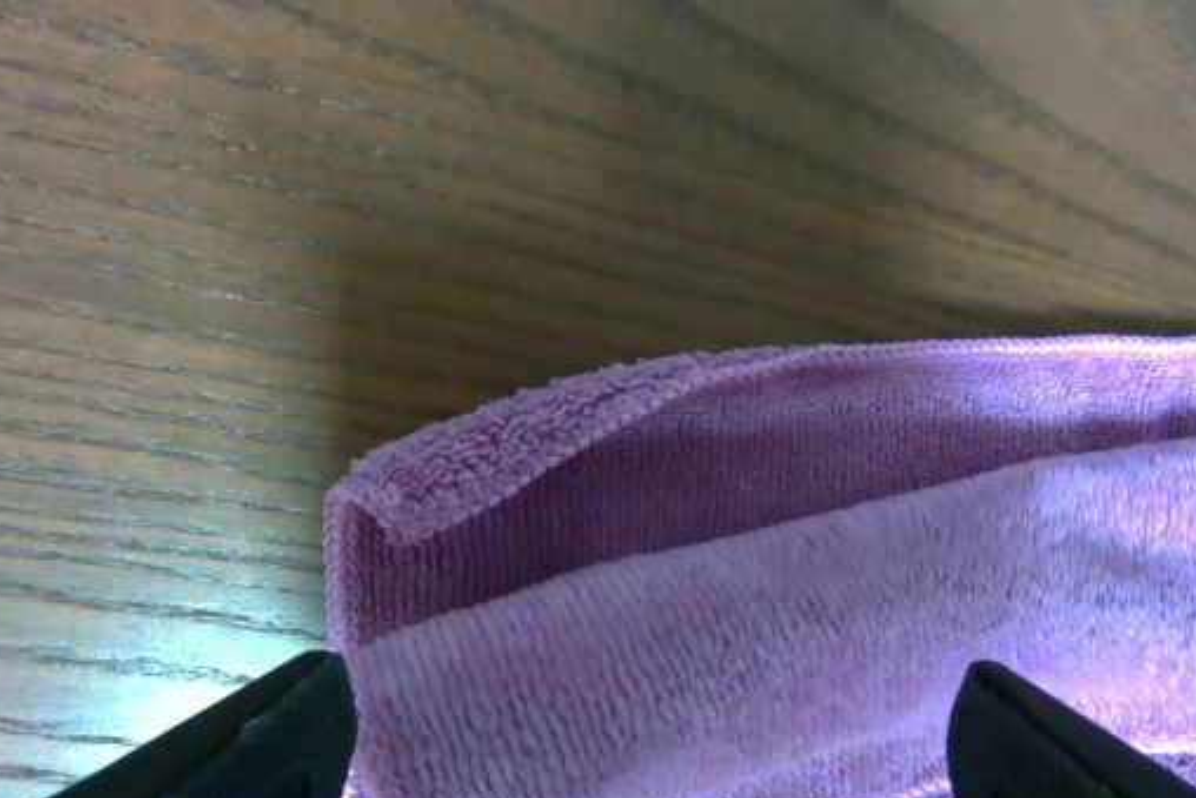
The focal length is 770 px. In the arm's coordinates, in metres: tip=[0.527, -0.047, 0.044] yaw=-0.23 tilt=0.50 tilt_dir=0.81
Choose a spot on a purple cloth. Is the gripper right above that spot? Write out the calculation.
Purple cloth: pixel (683, 566)
Spot straight below the gripper: (601, 641)
Offset right in the picture ≈ 0.014 m
Offset up in the picture ≈ 0.010 m
Picture right, in the arm's axes = (cos(yaw), sin(yaw)) = (cos(-0.23), sin(-0.23)) = (0.974, -0.228)
Picture up, in the arm's axes = (-sin(yaw), cos(yaw)) = (0.228, 0.974)
Move = offset right × picture right + offset up × picture up = 0.014 × (0.974, -0.228) + 0.010 × (0.228, 0.974) = (0.016, 0.007) m
Target = tip + move = (0.527, -0.047) + (0.016, 0.007) = (0.543, -0.040) m
Length of the move = √(0.016² + 0.007²) = 0.017 m
Lined up (within 0.02 m)? 0.017 < 0.02, so yes
